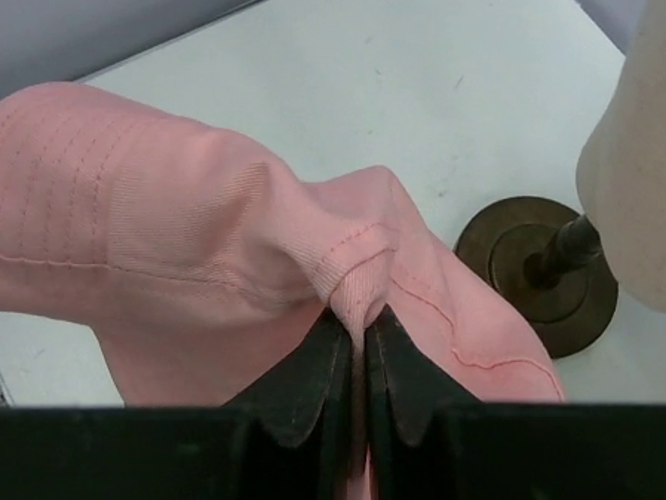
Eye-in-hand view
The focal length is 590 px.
If you measured from the camera, would the surface at (132,479) or the surface at (149,116) be closer?
Answer:
surface at (132,479)
Camera-to-pale pink bucket hat near (140,206) range? Answer in cm.
Answer:
15
Find the depth of the surface at (515,428). Answer in cm.
Answer:
3
Which is farther from the spot the photo was taken from, the surface at (648,387) or the surface at (303,349)?
Answer:
surface at (648,387)
I want to know how far the surface at (653,175) is from the camera. Answer in cm.
Answer:
23
What's the distance from my viewpoint to the surface at (226,343)? Answer in cm.
Answer:
16
Roughly how far is the surface at (303,349) from the pale pink bucket hat near (140,206) in the actual scene? Answer in cm.
Answer:
7
